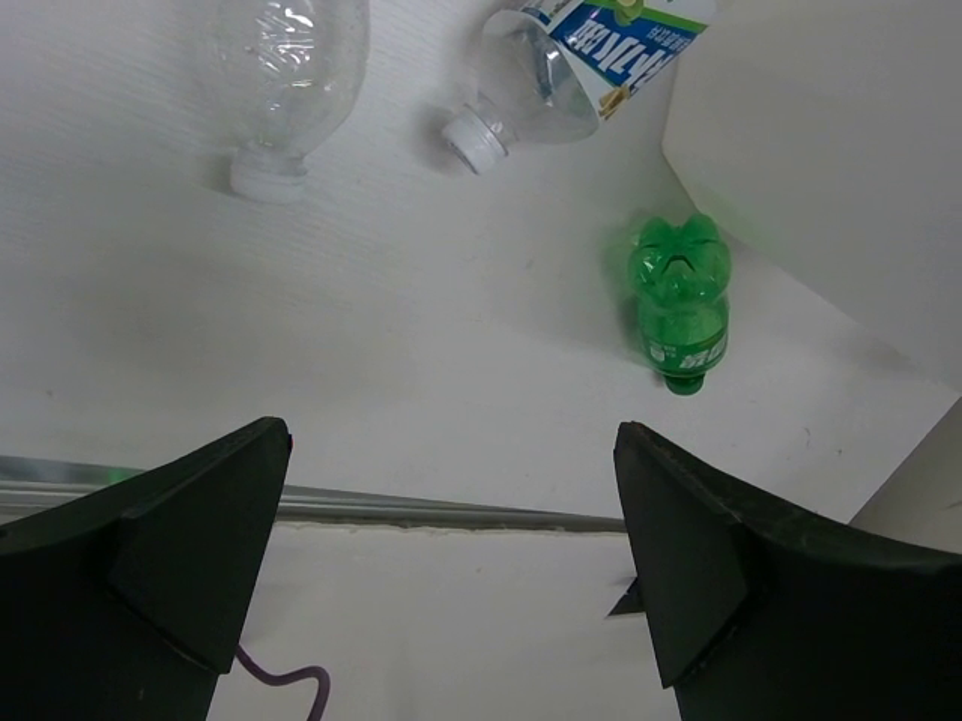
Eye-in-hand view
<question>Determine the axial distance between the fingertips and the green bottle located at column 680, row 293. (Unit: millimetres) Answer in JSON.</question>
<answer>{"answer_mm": 182}</answer>
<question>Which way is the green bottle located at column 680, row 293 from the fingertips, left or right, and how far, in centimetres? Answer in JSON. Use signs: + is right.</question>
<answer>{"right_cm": 13}</answer>
